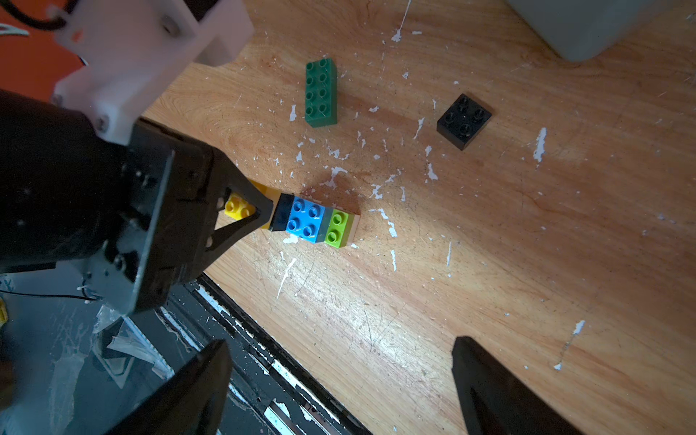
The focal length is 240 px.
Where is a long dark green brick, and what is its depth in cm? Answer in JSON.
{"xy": [320, 91], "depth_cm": 26.6}
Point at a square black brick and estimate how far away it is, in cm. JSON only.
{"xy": [464, 120], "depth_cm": 21.6}
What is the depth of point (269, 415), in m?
0.28
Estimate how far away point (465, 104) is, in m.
0.21
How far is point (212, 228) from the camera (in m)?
0.13
